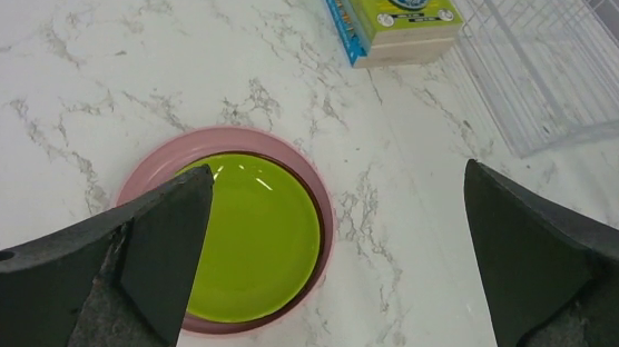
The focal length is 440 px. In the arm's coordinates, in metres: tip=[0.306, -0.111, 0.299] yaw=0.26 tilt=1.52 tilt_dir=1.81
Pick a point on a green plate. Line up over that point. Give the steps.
Green plate: pixel (252, 236)
Spot straight below the gripper: (256, 328)
Offset right in the image ~ -0.012 m
Offset up in the image ~ 0.081 m
Image right, in the arm's axes = (cos(yaw), sin(yaw)) = (cos(0.26), sin(0.26)) = (0.966, 0.257)
Image up, in the arm's axes = (-sin(yaw), cos(yaw)) = (-0.257, 0.966)
Move = offset right * image right + offset up * image up = -0.012 * (0.966, 0.257) + 0.081 * (-0.257, 0.966) = (-0.032, 0.075) m
Goal = tip + move = (0.306, -0.111) + (-0.032, 0.075) = (0.274, -0.036) m
Distance to move = sqrt((-0.032)**2 + 0.075**2) = 0.082 m
Lined up before moving (within 0.02 m)? 0.082 >= 0.02, so no
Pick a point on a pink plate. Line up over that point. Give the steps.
Pink plate: pixel (229, 141)
Spot straight below the gripper: (256, 328)
Offset right in the image ~ -0.046 m
Offset up in the image ~ 0.178 m
Image right, in the arm's axes = (cos(yaw), sin(yaw)) = (cos(0.26), sin(0.26)) = (0.966, 0.257)
Image up, in the arm's axes = (-sin(yaw), cos(yaw)) = (-0.257, 0.966)
Move = offset right * image right + offset up * image up = -0.046 * (0.966, 0.257) + 0.178 * (-0.257, 0.966) = (-0.090, 0.160) m
Goal = tip + move = (0.306, -0.111) + (-0.090, 0.160) = (0.216, 0.049) m
Distance to move = sqrt((-0.090)**2 + 0.160**2) = 0.184 m
Lined up before moving (within 0.02 m)? 0.184 >= 0.02, so no
